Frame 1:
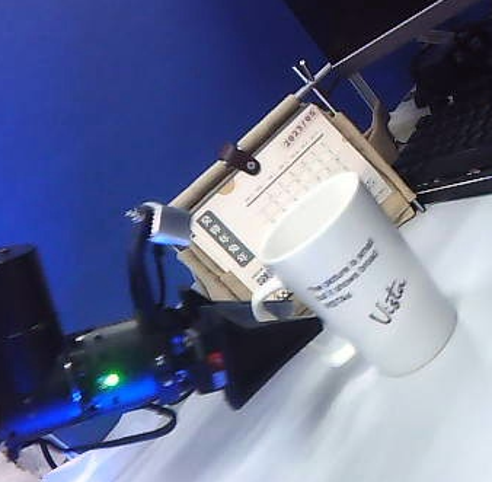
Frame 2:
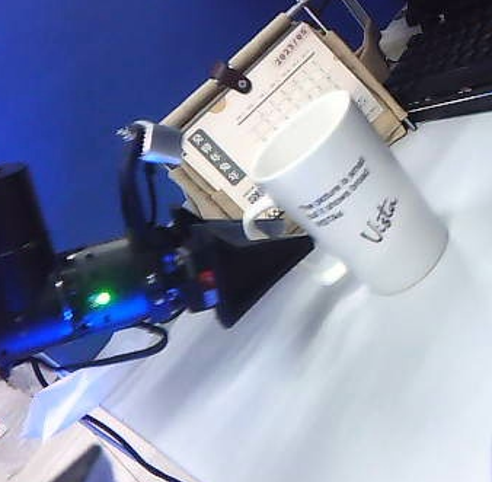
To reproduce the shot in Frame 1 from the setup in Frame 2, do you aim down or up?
up
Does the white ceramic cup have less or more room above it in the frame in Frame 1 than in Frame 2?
more
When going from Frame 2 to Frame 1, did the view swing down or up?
up
